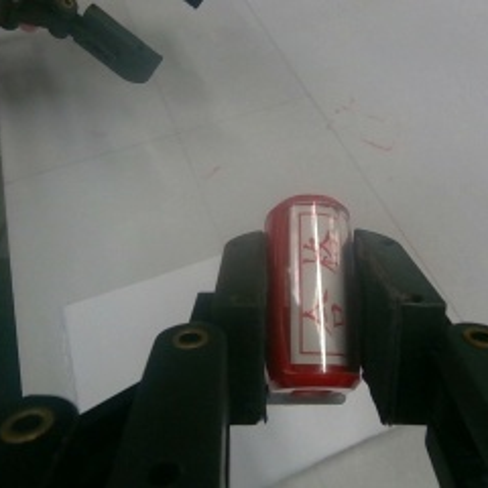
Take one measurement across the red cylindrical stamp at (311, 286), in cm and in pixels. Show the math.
Real size ~ 4.6 cm
Edges: (310, 196), (313, 399)
Size in the image = sqrt((313 - 310)**2 + (399 - 196)**2) = 203 px
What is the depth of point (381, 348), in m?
0.081
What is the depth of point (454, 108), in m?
0.286
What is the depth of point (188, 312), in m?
0.212
